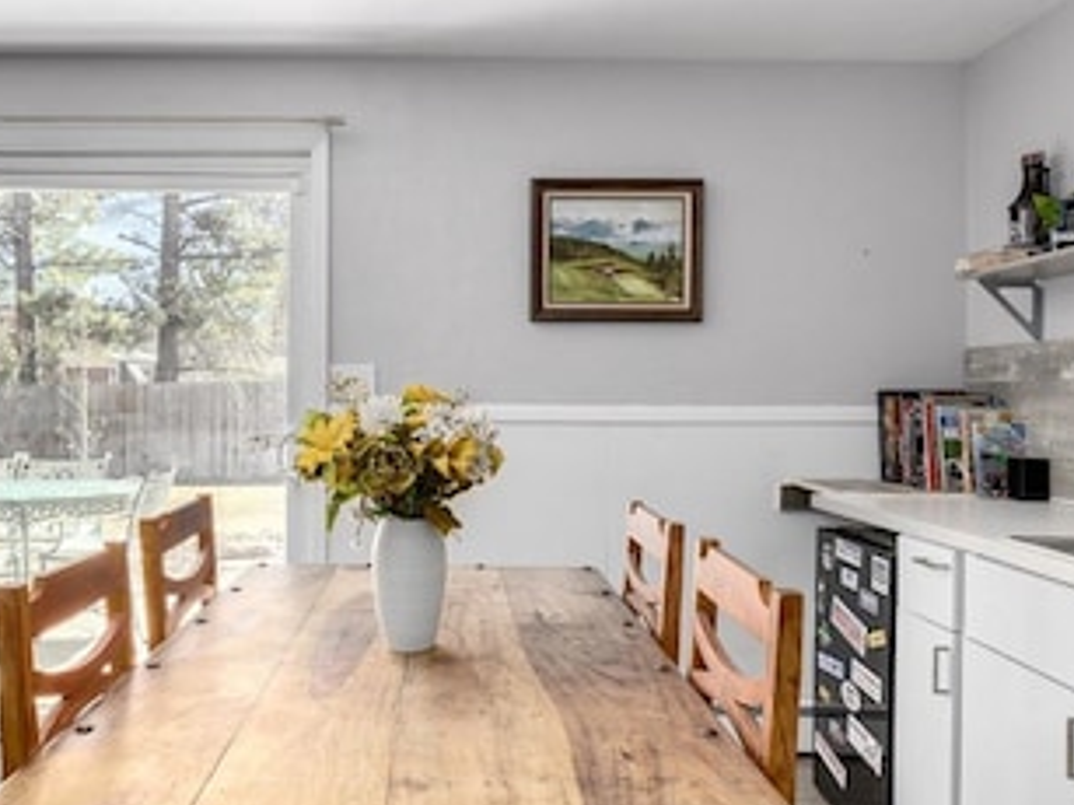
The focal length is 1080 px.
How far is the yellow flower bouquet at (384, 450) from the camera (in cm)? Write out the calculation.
Edge pixels: (291, 458), (505, 458)
True size ≈ 33.8 cm
Size in the image = 505 - 291 = 214 px
Distance = focal length * true size / size in the image = 1080 * 33.8 / 214 = 170.6 cm
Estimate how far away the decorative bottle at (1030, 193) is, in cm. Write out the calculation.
Edge pixels: (1041, 150), (1022, 247)
True size ≈ 28.2 cm
Size in the image = sqrt((1041 - 1022)^2 + (247 - 150)^2) = 99 px
Distance = focal length * true size / size in the image = 1080 * 28.2 / 99 = 307.6 cm
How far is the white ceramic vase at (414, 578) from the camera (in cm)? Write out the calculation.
Edge pixels: (409, 518), (409, 655)
True size ≈ 22.0 cm
Size in the image = 655 - 518 = 137 px
Distance = focal length * true size / size in the image = 1080 * 22.0 / 137 = 173.4 cm
